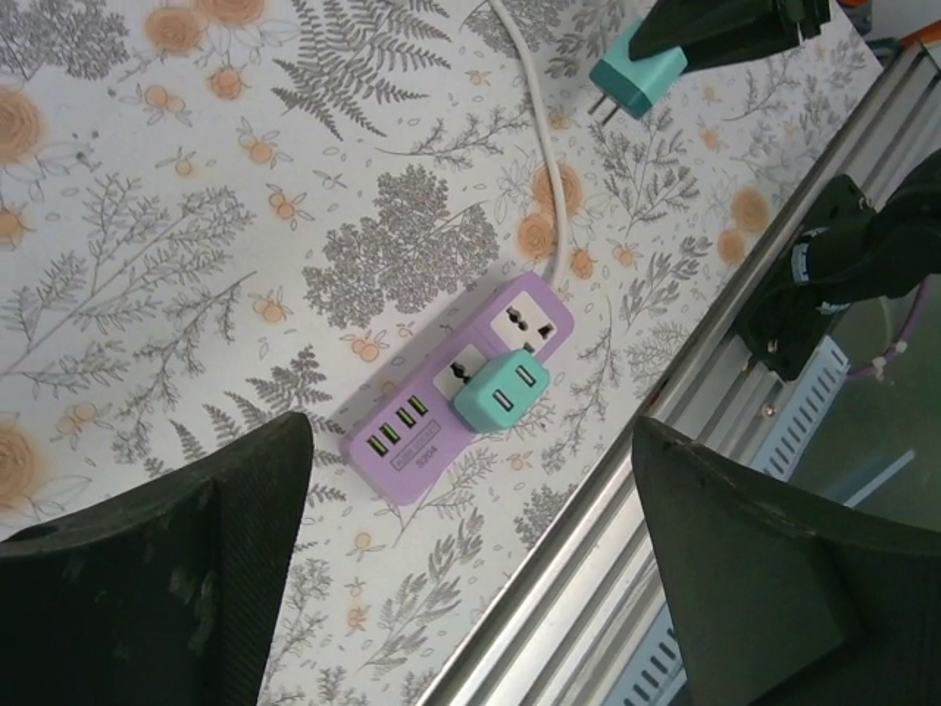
gripper tip distance to the floral table cover located at [177, 221]: 24.9 cm.
the purple power strip located at [427, 427] L/R of the gripper: Left.
the purple power strip located at [427, 427] offset from the gripper tips along pointing direction: 9.4 cm.
